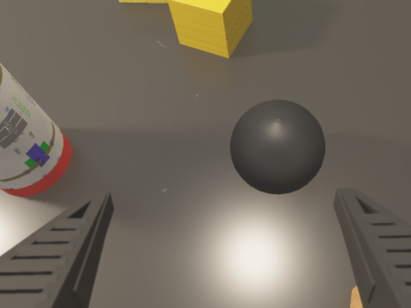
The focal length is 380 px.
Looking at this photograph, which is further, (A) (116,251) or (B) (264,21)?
(B) (264,21)

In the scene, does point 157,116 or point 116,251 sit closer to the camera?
point 116,251

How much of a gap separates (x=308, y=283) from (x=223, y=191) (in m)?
0.090

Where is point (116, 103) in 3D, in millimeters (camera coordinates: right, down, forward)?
(-80, -45, 355)

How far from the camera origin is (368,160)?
0.290 meters

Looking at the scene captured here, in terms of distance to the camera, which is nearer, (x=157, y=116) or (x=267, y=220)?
(x=267, y=220)

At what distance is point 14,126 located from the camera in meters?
0.265

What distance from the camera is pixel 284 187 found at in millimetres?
251

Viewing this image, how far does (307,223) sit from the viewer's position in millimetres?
274

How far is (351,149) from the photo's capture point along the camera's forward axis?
0.973 feet

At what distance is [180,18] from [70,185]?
0.569 feet

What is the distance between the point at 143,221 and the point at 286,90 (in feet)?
0.535

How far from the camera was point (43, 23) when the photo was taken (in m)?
0.424

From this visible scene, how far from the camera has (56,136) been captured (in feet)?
1.025

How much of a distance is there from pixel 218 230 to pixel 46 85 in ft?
0.737

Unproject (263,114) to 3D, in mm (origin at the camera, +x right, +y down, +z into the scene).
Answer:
(37, -25, 247)

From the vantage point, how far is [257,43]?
36.6cm
